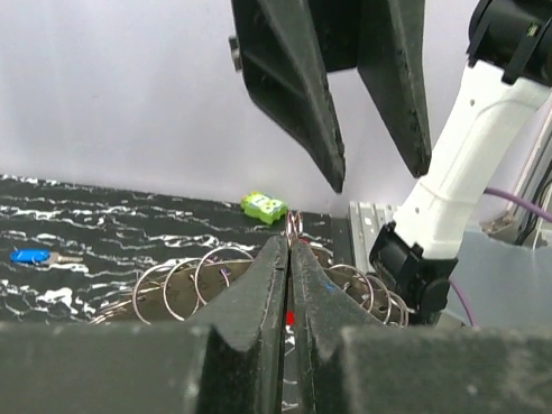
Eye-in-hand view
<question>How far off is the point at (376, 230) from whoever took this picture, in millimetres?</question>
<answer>It's roughly 741 mm from the lens.</answer>
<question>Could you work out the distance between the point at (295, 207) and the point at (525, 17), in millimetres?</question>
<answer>The distance is about 521 mm.</answer>
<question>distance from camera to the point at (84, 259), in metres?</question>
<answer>0.616 m, roughly.</answer>
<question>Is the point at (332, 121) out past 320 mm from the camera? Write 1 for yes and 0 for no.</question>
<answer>0</answer>
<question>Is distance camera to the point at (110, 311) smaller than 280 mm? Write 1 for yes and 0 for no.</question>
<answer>0</answer>
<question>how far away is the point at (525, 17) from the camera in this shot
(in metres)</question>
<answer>It's 0.338 m away.</answer>
